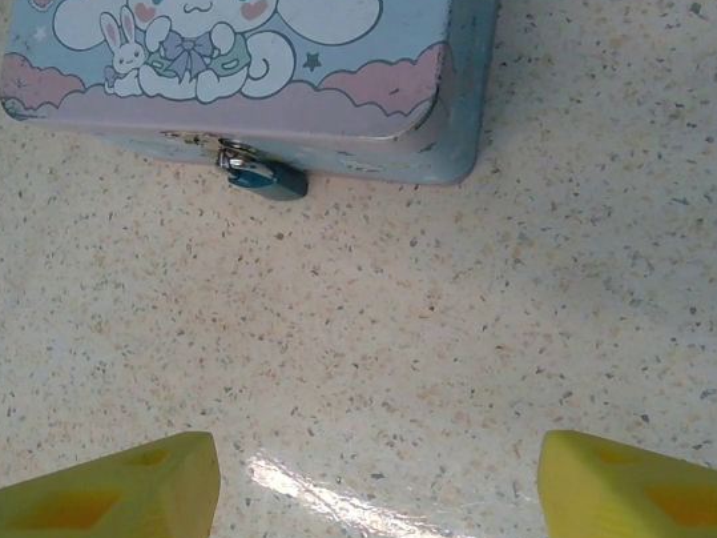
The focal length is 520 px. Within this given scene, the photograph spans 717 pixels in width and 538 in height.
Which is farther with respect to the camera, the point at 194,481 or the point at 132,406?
the point at 132,406

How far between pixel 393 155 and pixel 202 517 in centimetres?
10.7

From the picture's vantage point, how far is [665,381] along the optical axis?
6.92 inches

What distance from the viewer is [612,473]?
73 mm

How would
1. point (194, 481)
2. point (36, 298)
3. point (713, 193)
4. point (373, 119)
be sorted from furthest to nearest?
point (36, 298) → point (713, 193) → point (373, 119) → point (194, 481)

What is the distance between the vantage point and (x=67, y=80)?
187 millimetres

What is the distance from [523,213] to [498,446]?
89 millimetres

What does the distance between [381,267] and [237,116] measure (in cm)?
8.8

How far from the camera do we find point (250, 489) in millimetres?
235

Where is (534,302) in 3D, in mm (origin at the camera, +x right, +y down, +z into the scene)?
(66, 13, 193)

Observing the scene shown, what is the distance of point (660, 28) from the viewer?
0.182m

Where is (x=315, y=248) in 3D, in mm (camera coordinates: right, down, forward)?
(-19, -9, 229)

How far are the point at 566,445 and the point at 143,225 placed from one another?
0.240 meters

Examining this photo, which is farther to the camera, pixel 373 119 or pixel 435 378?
pixel 435 378

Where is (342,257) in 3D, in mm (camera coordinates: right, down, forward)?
(-7, -5, 224)

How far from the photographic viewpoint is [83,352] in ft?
0.912

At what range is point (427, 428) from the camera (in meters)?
0.206

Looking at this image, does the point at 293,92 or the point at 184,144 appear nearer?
the point at 293,92

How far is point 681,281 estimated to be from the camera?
17.6 cm

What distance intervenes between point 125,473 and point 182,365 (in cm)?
18.4

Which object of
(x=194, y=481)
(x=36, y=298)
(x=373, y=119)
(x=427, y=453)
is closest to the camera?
(x=194, y=481)

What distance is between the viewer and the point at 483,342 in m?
0.200

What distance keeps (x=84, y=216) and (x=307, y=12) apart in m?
0.194
